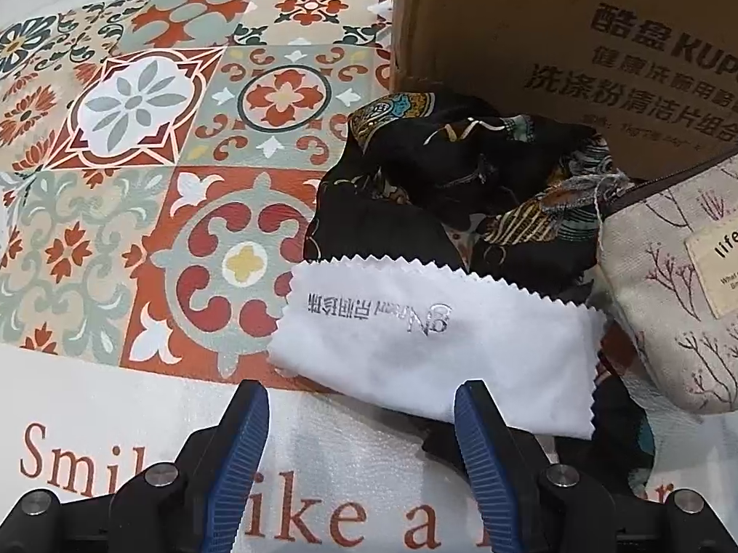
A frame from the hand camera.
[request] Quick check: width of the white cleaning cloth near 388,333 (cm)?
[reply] about 4.8 cm
